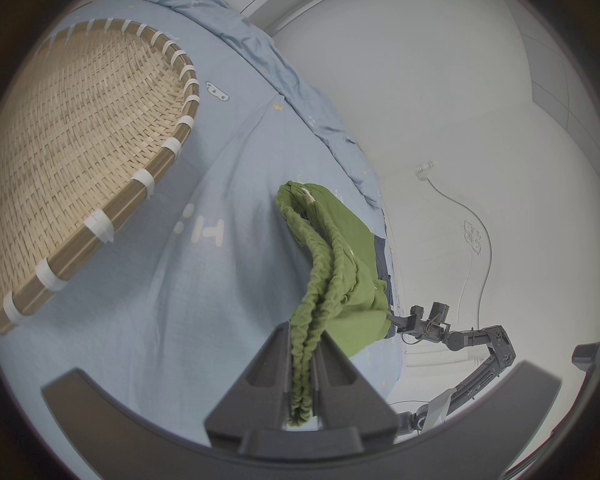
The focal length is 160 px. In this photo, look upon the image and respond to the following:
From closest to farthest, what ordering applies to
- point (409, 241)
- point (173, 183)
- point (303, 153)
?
point (173, 183) < point (303, 153) < point (409, 241)

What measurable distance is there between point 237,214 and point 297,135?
32.5 cm

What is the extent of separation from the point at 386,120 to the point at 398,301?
1.600 meters

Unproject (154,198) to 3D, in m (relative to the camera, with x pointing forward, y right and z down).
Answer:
(0.110, -0.128, -0.037)

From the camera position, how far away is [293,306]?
21.1cm

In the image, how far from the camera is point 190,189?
0.140m

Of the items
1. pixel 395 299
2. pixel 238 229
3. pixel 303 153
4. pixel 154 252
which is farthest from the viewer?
pixel 395 299

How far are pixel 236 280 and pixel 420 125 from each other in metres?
2.054

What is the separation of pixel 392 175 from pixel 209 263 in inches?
62.74

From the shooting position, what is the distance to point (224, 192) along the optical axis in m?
0.172

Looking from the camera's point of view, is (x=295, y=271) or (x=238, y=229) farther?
(x=295, y=271)

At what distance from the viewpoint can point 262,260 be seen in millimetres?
193

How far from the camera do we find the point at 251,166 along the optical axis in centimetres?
22.0

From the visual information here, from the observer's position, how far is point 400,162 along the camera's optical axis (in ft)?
4.292

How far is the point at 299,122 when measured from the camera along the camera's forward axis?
1.428 ft

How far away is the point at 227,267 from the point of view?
15.4 cm

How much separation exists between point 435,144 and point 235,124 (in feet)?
5.906

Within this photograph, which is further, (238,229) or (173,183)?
(238,229)

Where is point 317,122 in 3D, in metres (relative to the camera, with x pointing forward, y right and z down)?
(0.488, 0.062, -0.410)

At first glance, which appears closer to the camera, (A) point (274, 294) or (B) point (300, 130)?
(A) point (274, 294)

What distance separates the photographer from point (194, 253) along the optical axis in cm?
13.1

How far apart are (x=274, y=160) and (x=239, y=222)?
0.153m

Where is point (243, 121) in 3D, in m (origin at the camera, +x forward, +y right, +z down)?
(0.229, -0.097, -0.202)
